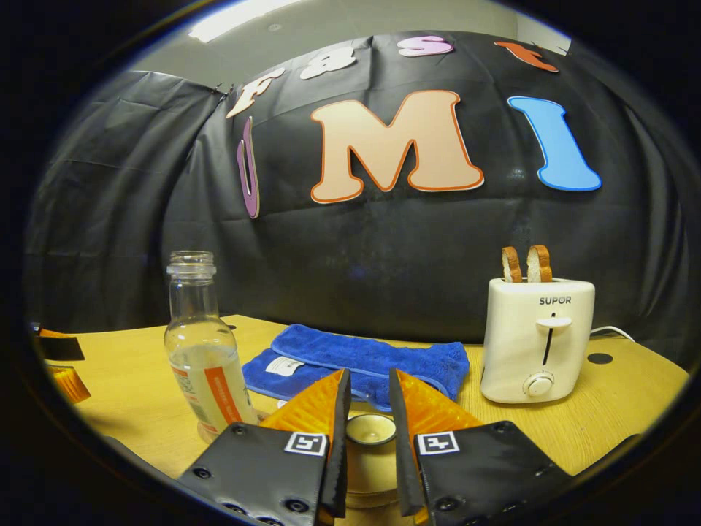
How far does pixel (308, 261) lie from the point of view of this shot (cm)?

57.2 centimeters or so.

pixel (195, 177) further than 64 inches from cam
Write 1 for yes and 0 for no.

0

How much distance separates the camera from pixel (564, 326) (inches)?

Roughly 5.9 inches.

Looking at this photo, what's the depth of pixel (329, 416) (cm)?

8.3 centimeters from the camera.

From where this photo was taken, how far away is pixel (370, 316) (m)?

It's 0.516 meters away.

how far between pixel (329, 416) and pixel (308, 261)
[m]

About 0.505 meters apart.

